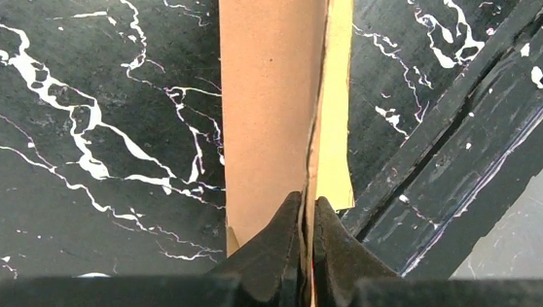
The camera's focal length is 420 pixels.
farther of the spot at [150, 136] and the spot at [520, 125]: spot at [520, 125]
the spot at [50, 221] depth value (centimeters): 29.5
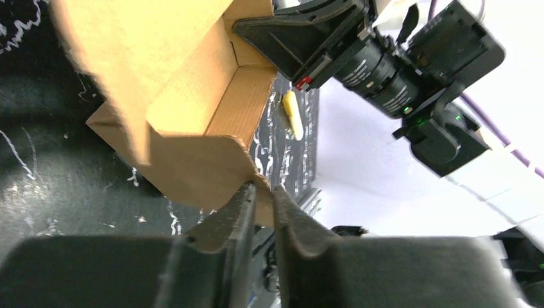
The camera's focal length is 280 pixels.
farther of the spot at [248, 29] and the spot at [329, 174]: spot at [329, 174]
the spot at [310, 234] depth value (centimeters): 8.1
